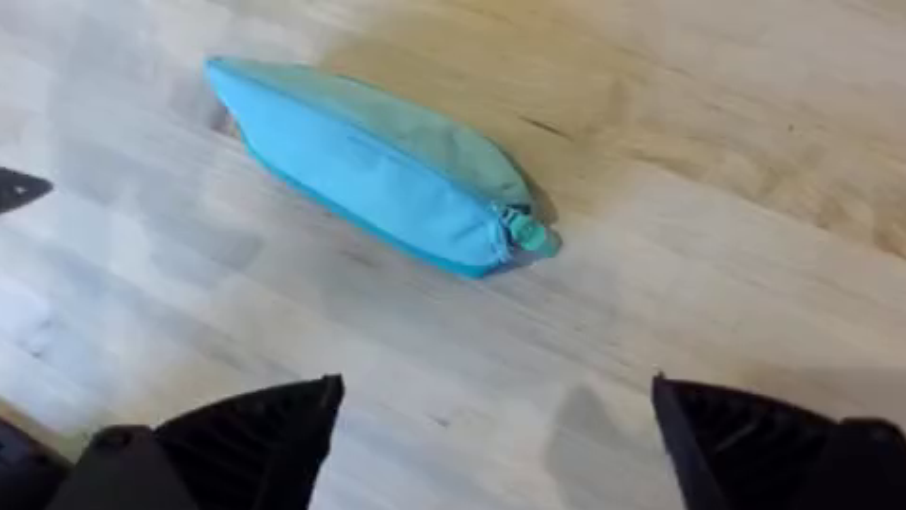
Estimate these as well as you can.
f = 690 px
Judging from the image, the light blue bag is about 24 cm long.
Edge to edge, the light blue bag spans 9 cm.
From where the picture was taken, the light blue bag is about 41 cm away.
